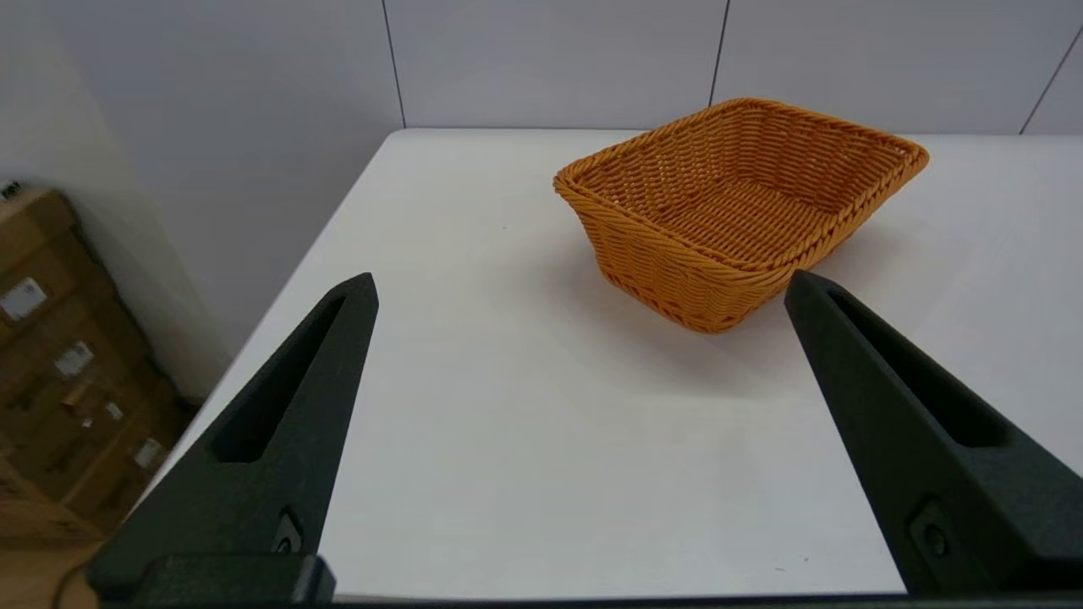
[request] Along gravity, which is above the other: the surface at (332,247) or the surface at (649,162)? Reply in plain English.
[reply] The one that's higher is the surface at (649,162).
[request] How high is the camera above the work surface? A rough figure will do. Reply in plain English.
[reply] The camera is 28cm above the work surface.
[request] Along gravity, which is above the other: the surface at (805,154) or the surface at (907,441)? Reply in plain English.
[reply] Of the surface at (805,154) and the surface at (907,441), the surface at (907,441) is higher.
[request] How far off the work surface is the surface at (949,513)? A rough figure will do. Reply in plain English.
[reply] Relative to the work surface, the height of the surface at (949,513) is 21cm.
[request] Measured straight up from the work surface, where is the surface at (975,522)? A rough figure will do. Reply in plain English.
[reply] Relative to the work surface, the height of the surface at (975,522) is 21cm.
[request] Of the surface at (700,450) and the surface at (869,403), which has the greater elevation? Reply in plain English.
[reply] The one that's higher is the surface at (869,403).
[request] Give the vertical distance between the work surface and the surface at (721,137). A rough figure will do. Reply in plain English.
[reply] Measured up from the work surface, the surface at (721,137) is at 6cm.
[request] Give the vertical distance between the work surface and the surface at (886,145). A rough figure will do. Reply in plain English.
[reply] Relative to the work surface, the height of the surface at (886,145) is 8cm.
